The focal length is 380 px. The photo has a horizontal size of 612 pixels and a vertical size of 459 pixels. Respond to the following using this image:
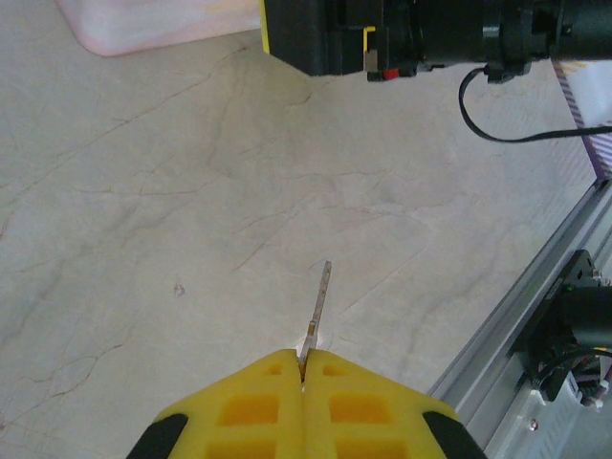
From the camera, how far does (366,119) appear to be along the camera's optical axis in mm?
298

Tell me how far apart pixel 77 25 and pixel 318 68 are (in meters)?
0.123

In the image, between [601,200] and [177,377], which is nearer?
[177,377]

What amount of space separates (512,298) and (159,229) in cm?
33.7

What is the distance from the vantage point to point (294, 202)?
0.248 meters

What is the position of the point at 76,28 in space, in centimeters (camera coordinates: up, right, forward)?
(10.2, -11.3, 18.7)

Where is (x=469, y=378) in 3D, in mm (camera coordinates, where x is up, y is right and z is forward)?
(-124, 142, 312)

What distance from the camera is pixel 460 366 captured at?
1.015ft

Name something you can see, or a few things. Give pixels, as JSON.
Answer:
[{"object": "key", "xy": [322, 299]}]

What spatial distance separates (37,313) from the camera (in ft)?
0.539

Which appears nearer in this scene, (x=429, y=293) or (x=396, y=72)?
(x=396, y=72)

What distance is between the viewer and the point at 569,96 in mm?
584

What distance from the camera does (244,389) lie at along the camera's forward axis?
7.2cm

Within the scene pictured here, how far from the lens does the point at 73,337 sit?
0.557 feet

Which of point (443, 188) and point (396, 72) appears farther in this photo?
point (443, 188)

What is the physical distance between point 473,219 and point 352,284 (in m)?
0.165

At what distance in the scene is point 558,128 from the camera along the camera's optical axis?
498mm
